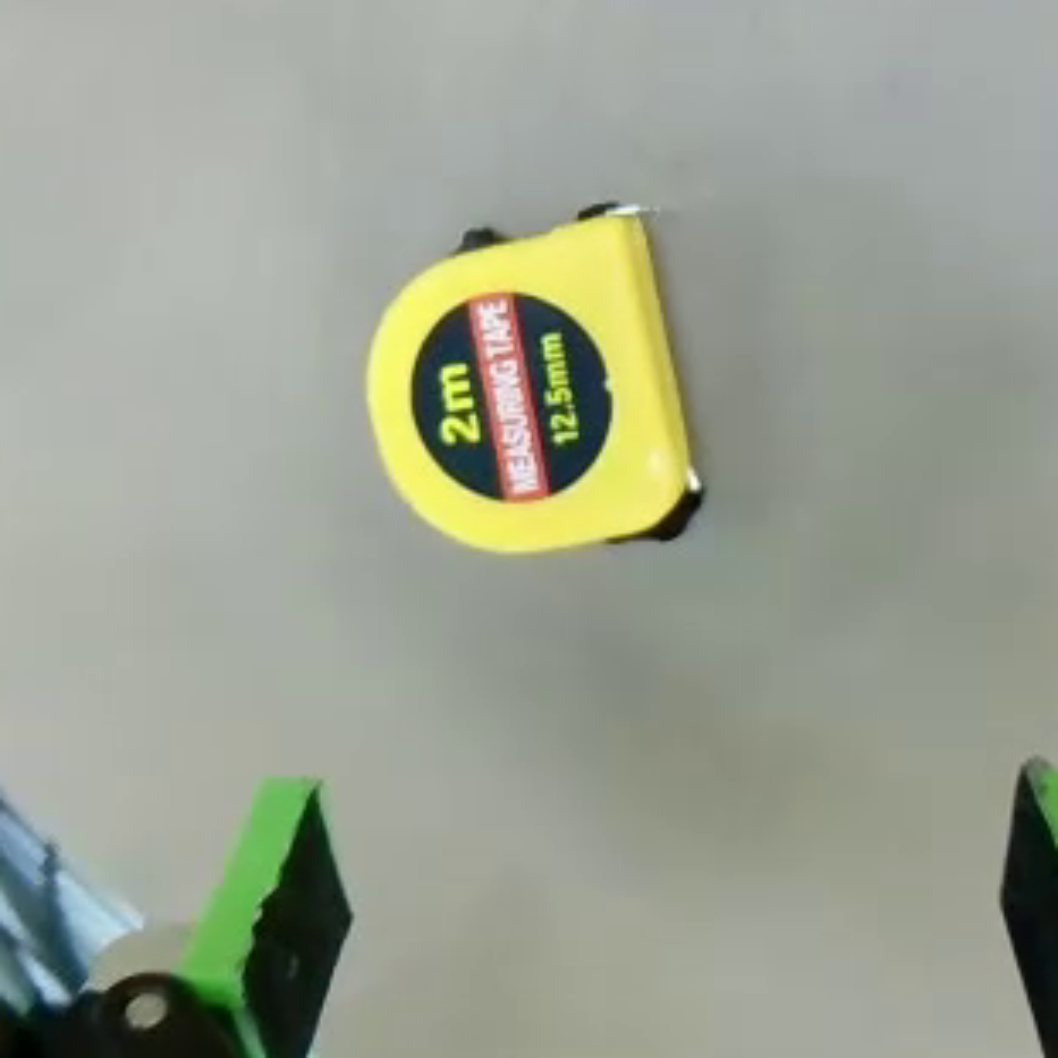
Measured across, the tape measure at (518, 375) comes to 5.8 centimetres.
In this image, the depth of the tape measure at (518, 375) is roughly 22.6 centimetres.
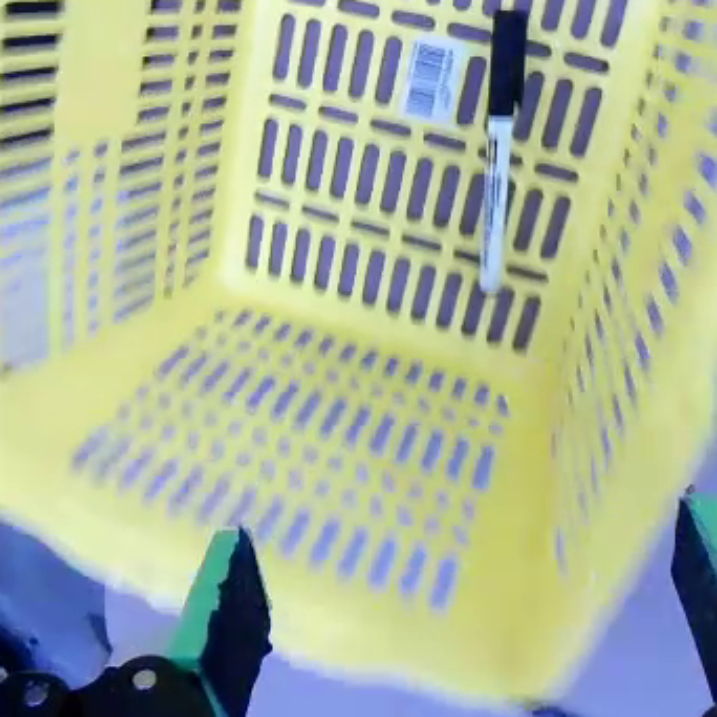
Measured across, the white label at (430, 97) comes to 2.6 centimetres.
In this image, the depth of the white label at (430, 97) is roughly 35.2 centimetres.
